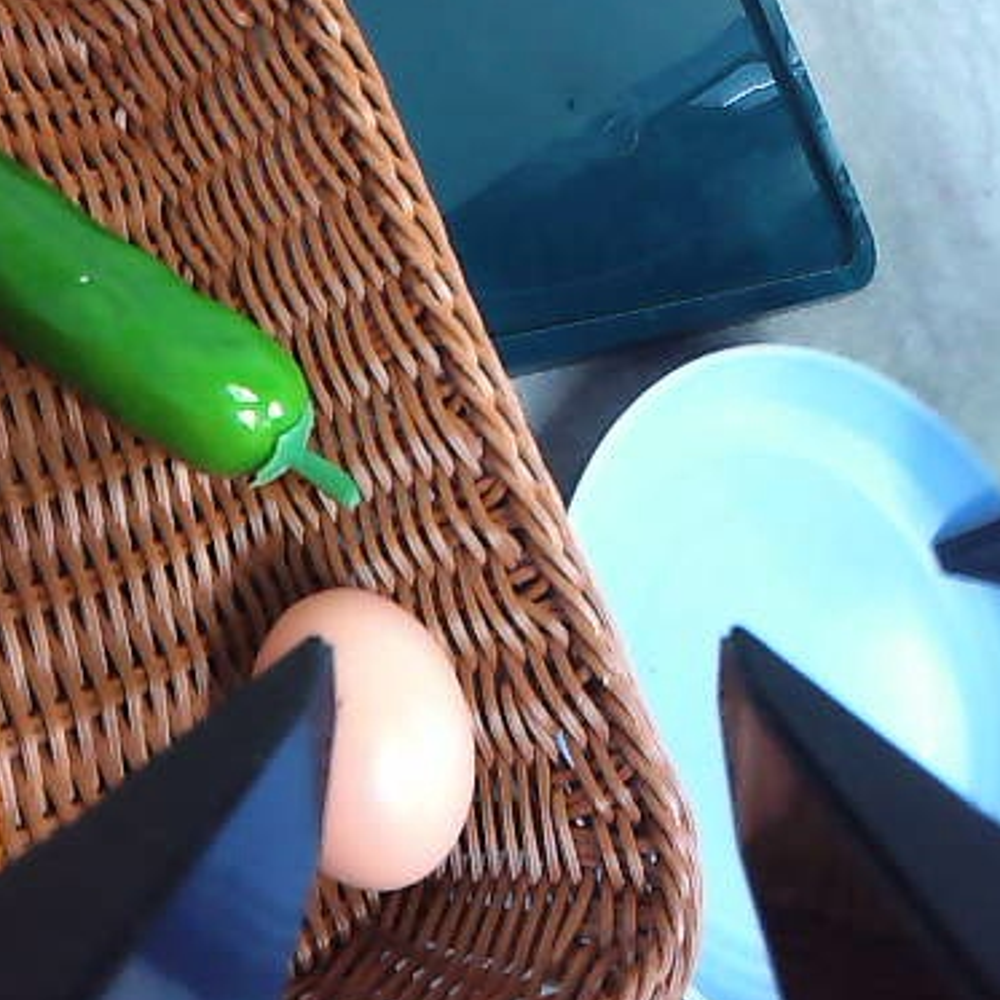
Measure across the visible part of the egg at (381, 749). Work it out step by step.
Actual span ≈ 5.9 cm
Opposite edges: (328, 592), (424, 876)
Apparent span = √((424 - 328)² + (876 - 592)²) = 300 px
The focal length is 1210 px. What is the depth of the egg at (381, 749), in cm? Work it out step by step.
Distance from the camera = focal length · actual span / apparent span = 1210 · 5.9 / 300 = 23.8 cm
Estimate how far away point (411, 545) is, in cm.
27.3
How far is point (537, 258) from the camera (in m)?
0.38
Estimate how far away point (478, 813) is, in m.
0.27
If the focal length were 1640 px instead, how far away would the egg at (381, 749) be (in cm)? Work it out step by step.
Distance from the camera = focal length · actual span / apparent span = 1640 · 5.9 / 300 = 32.3 cm
